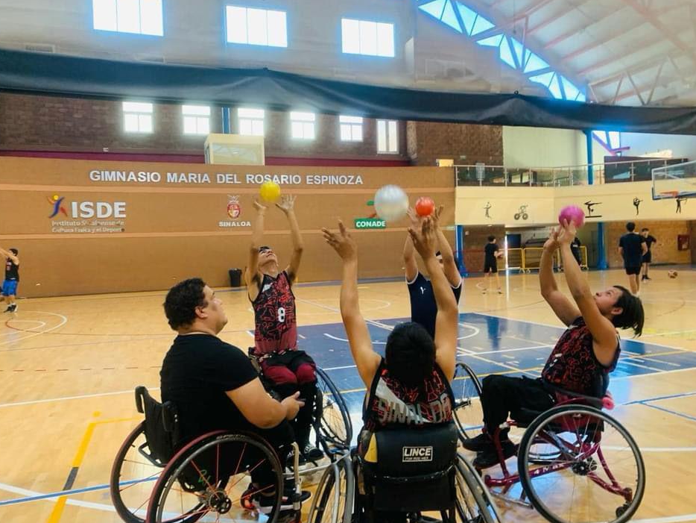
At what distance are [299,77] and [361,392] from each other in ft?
10.9

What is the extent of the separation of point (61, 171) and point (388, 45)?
16063 mm

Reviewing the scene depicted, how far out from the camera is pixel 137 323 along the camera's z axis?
10152 millimetres

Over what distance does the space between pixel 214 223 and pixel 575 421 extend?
636 inches

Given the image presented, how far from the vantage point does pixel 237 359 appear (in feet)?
7.44

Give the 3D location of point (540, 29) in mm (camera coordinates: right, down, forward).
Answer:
(7121, -8569, 19558)

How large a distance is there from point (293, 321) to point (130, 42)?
1.92m

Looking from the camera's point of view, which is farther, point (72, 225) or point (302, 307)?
point (72, 225)

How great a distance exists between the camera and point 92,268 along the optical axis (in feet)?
53.7

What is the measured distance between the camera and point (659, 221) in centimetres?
2270

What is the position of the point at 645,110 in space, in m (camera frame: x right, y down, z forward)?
(1.72, -0.87, 3.05)

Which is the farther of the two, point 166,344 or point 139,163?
point 139,163

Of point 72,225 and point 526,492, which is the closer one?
point 526,492

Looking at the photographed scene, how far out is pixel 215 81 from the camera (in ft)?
7.48

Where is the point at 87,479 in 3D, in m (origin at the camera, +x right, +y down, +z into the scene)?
(-1.59, 1.33, 3.21)

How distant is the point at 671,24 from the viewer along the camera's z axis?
3280 mm

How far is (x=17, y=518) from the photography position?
8.89ft

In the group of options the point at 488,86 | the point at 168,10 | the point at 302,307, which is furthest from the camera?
the point at 302,307

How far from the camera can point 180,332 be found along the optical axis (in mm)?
2400

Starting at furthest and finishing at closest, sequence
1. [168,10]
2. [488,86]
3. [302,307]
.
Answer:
1. [302,307]
2. [488,86]
3. [168,10]

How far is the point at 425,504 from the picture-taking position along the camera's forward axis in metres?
1.77

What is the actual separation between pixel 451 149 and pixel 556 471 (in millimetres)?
20277

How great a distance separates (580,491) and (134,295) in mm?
15323
